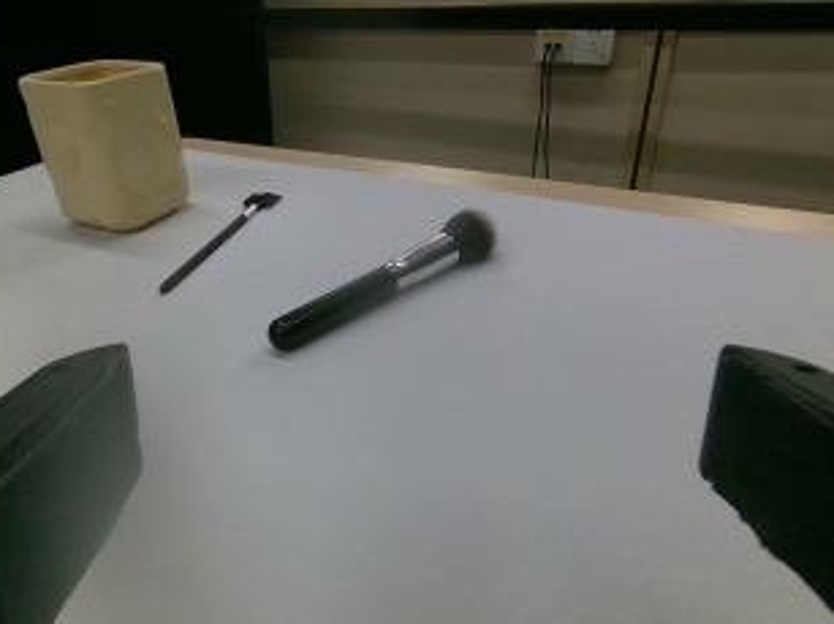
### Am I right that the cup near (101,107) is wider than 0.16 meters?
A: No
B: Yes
A

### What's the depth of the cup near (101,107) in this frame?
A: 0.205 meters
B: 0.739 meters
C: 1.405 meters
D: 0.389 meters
D

